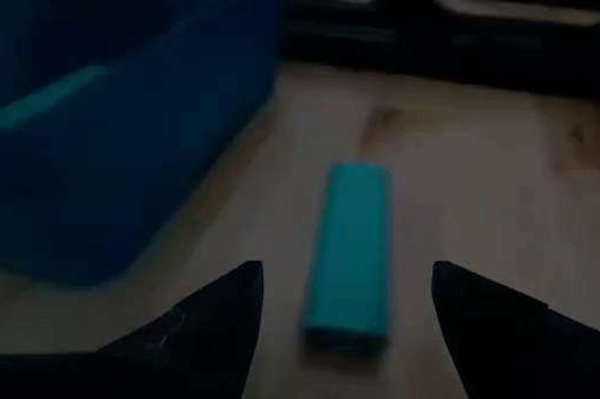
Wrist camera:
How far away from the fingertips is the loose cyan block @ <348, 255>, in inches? 0.7 inches.
